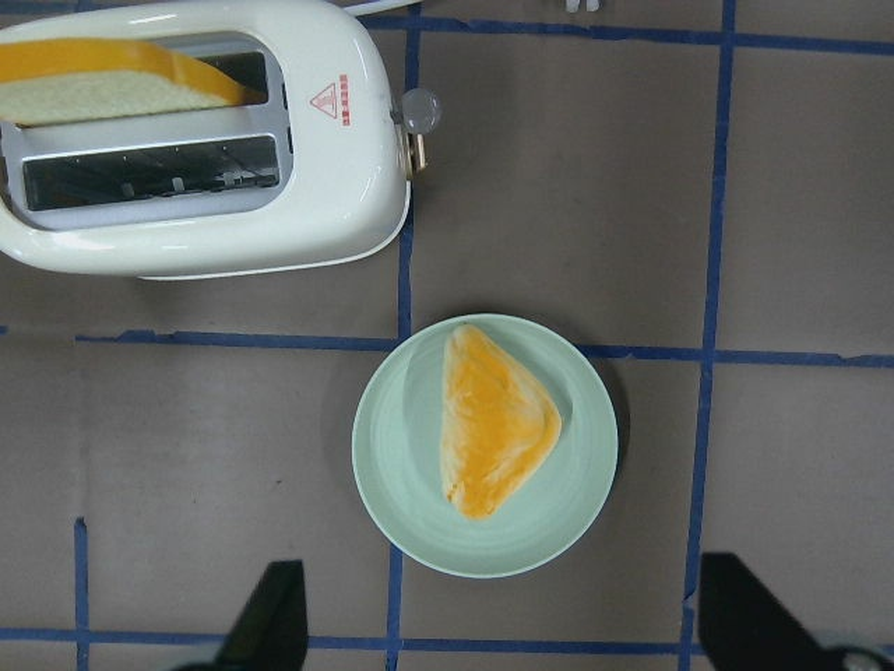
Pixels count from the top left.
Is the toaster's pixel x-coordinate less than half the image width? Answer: Yes.
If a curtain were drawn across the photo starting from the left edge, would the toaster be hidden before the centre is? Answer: Yes.
